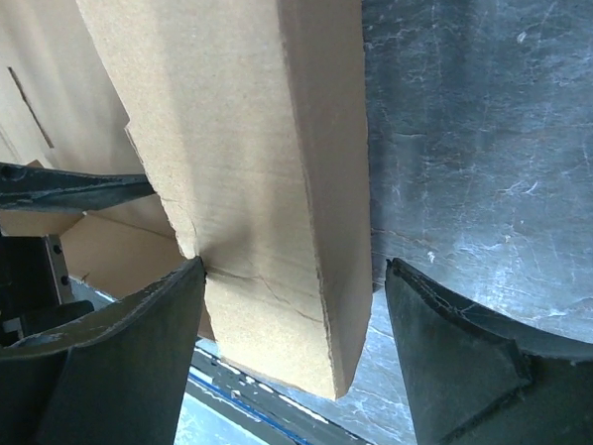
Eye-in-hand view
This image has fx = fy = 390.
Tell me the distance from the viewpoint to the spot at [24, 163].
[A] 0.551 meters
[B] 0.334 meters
B
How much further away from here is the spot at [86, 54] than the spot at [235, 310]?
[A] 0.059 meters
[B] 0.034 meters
A
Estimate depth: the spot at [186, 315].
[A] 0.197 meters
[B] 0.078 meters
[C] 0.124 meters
C
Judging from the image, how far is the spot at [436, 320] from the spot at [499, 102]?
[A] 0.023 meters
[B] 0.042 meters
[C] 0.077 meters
C
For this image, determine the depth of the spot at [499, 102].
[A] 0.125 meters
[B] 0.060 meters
A
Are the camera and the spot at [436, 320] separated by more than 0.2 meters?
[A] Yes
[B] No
B
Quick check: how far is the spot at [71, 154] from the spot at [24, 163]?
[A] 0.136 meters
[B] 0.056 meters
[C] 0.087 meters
C
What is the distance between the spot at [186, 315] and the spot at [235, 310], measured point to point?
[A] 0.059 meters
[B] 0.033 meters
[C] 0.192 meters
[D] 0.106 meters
B
